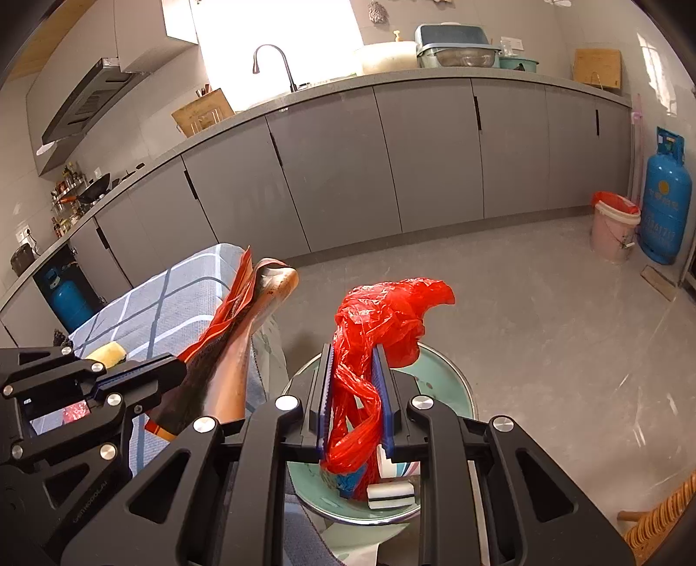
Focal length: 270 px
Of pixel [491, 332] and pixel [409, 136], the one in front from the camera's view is pixel [491, 332].
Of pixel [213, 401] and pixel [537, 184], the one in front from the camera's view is pixel [213, 401].
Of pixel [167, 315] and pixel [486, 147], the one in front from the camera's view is pixel [167, 315].
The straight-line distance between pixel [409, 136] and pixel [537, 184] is 26.8 inches.
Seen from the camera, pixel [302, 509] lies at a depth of 6.5 inches.
